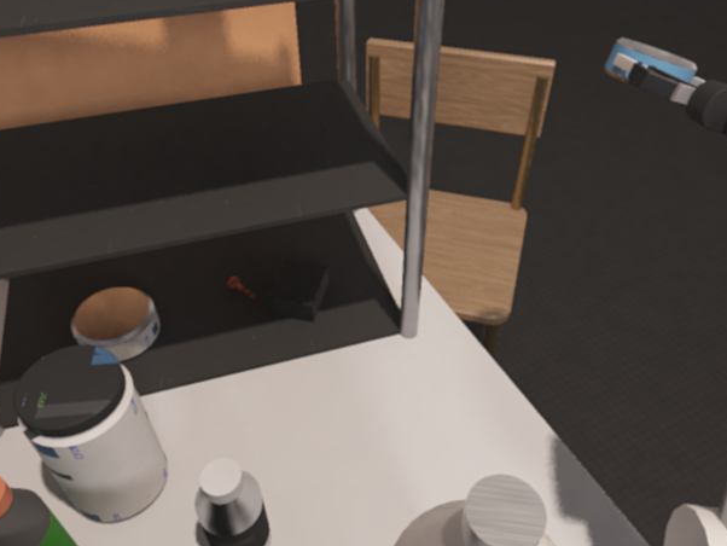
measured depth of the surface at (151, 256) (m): 0.79
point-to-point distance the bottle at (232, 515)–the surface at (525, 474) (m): 0.27
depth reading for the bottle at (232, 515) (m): 0.47
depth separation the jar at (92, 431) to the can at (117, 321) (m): 0.20
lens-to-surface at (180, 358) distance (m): 0.68
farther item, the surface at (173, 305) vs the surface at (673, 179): surface at (673, 179)
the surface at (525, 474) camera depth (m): 0.58
